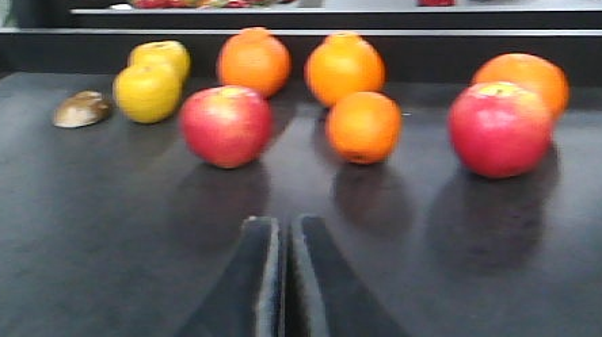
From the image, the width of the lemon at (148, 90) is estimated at 8.4 centimeters.
